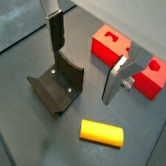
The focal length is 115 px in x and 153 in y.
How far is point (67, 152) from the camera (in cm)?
26.9
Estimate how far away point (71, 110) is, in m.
0.316
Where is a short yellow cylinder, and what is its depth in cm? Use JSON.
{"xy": [102, 133], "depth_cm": 26.6}
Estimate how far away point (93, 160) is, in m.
0.262
